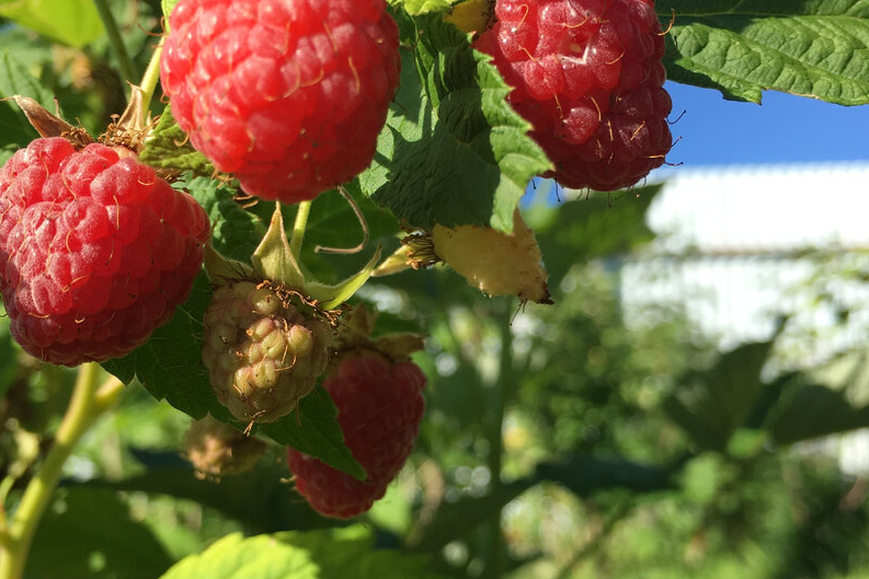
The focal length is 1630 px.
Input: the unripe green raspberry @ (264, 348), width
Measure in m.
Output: 0.011 m
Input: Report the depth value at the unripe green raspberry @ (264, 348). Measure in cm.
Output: 13.5 cm
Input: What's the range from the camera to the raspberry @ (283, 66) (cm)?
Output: 12.5 cm
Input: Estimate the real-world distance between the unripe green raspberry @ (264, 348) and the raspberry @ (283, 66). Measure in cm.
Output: 2.4 cm
